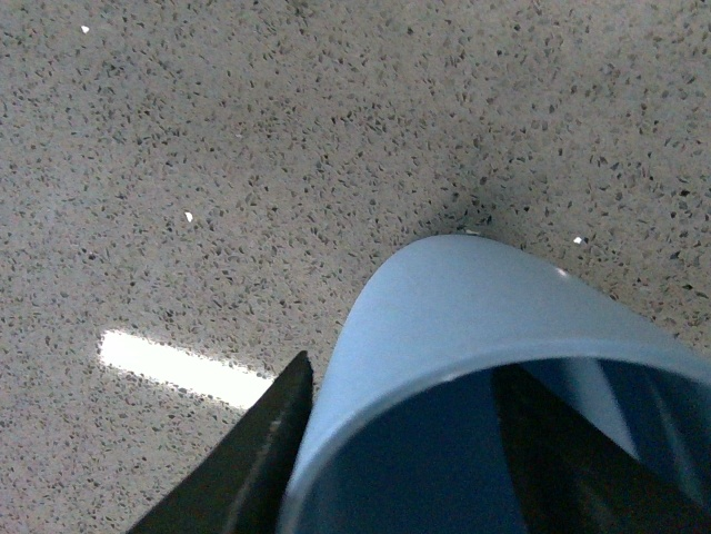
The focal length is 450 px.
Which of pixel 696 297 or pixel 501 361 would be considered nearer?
pixel 501 361

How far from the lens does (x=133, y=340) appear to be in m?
0.194

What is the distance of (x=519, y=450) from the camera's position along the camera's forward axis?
84mm

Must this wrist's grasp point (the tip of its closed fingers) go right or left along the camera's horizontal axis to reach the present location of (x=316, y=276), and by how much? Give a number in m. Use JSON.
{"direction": "left", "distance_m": 0.024}

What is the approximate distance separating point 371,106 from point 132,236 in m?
0.112

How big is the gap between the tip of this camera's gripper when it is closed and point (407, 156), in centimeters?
8.9

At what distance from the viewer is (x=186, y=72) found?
0.560 feet

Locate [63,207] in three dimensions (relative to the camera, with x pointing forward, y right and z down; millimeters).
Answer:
(189, -125, -28)

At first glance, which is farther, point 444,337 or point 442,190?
point 442,190

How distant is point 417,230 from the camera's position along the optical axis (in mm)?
167

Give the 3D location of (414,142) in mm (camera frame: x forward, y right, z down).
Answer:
(162, 22, -48)

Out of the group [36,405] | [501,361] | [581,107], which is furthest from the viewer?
[36,405]

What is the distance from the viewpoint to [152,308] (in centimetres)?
18.9

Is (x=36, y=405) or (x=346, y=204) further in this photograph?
(x=36, y=405)

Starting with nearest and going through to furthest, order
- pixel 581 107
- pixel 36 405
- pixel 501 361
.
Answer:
1. pixel 501 361
2. pixel 581 107
3. pixel 36 405

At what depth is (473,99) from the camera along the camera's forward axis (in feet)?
0.513

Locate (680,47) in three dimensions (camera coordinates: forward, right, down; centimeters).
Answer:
(14.4, 10.6, -7.4)

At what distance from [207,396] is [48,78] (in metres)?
0.148

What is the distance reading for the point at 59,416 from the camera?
20.7cm

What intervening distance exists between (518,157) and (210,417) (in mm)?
164

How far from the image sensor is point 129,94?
176 millimetres

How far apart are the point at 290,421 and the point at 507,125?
0.422 feet

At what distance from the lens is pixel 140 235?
7.28 inches

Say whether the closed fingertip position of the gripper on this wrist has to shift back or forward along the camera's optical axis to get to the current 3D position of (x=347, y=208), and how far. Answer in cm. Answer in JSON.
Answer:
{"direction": "forward", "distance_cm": 6.7}

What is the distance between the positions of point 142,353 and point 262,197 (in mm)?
89

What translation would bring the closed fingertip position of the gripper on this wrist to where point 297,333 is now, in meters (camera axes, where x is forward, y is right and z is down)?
(0.078, -0.032, 0.003)

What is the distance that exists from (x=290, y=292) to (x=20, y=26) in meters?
0.155
